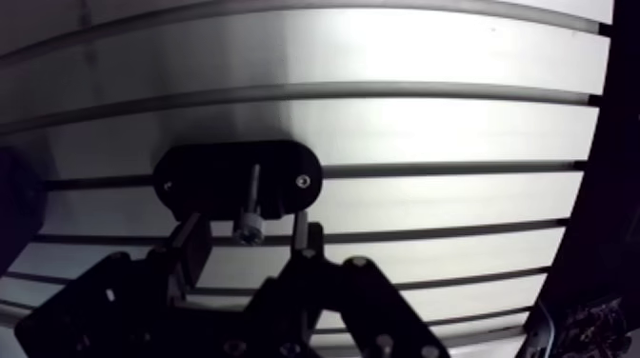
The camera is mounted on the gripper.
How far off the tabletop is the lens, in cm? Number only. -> 19.3
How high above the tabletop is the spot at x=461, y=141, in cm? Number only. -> 0.0
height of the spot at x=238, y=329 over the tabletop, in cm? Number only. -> 13.6
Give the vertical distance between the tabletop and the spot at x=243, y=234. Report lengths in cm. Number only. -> 5.6
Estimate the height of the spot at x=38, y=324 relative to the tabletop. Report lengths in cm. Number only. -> 14.2
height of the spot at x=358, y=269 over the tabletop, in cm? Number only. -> 10.0
